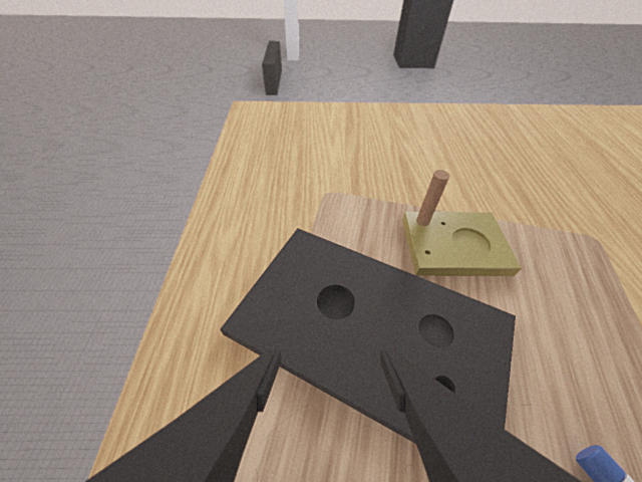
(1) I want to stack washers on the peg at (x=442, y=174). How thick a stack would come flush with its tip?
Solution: 2 inches.
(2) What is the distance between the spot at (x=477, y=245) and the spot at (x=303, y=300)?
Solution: 6 inches.
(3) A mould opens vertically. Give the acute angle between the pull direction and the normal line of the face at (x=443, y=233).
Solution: 0°.
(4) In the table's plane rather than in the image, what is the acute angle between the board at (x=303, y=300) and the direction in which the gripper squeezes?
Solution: 27°.
